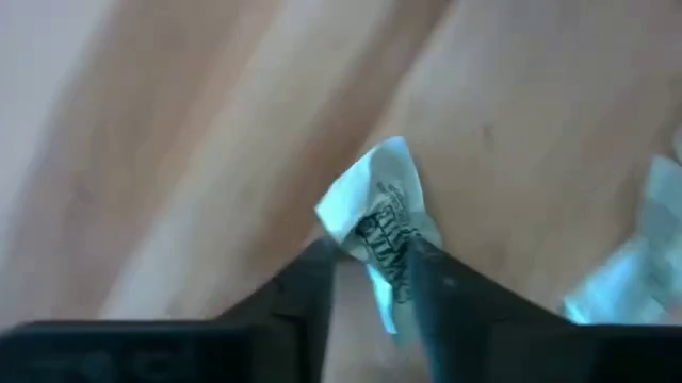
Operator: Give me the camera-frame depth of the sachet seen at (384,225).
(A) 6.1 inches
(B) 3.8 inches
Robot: B
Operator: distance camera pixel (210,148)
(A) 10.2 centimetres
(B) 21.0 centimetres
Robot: A
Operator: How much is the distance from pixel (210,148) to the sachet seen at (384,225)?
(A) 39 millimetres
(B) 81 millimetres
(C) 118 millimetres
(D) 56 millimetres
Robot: D
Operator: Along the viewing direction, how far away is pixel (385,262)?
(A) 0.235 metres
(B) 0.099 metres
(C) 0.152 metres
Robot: B
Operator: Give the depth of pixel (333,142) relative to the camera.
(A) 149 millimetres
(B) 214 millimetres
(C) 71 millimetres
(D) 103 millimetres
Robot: D
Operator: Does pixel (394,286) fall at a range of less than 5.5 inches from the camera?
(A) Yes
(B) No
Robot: A
